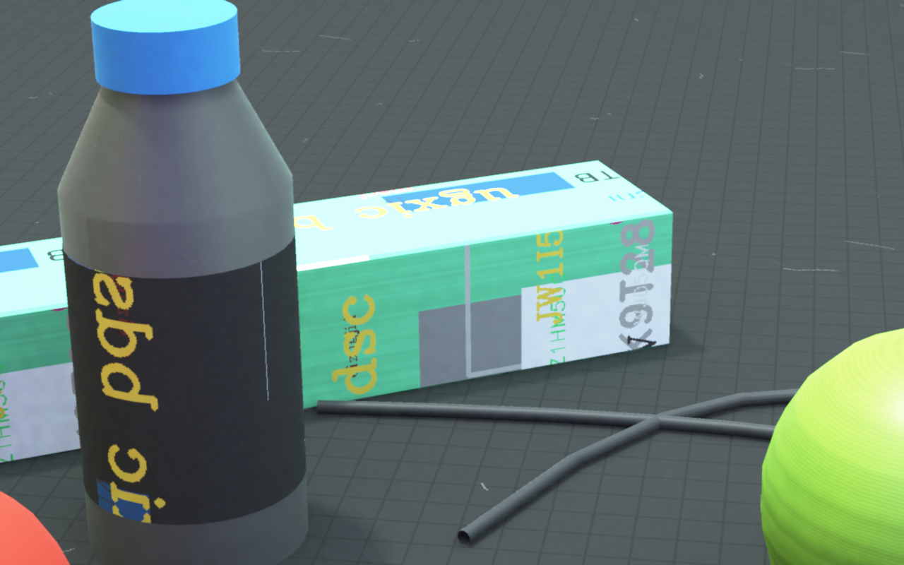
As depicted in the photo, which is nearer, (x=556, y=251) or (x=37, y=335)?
(x=37, y=335)

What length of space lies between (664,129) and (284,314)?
32.8 centimetres

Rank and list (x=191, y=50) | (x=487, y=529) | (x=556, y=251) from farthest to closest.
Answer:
(x=556, y=251) > (x=487, y=529) > (x=191, y=50)

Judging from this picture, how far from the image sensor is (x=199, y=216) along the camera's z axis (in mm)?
418

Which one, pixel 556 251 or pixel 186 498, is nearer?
pixel 186 498

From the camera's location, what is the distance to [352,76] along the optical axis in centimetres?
81.0

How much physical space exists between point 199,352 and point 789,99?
39.7 centimetres

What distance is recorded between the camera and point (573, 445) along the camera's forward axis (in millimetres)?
508

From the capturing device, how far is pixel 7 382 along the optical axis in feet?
1.627

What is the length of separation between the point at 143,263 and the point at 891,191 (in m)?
0.331

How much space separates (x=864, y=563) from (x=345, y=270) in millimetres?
182

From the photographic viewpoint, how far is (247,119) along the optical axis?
1.409 ft

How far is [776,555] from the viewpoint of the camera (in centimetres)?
40.0

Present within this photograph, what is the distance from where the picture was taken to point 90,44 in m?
0.860

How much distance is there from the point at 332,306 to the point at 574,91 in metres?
0.288

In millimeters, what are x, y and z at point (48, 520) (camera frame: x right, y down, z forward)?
(-93, 55, 476)

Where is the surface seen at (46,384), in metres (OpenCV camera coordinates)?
(-0.098, 0.025, 0.500)

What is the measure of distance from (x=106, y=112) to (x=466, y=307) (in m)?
0.141

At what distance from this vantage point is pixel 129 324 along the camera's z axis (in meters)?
0.426

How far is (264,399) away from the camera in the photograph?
0.440m

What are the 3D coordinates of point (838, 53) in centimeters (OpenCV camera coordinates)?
(15.6, -9.2, 83.1)

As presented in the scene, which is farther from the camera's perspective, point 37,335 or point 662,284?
point 662,284

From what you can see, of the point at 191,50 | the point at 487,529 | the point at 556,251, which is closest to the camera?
the point at 191,50
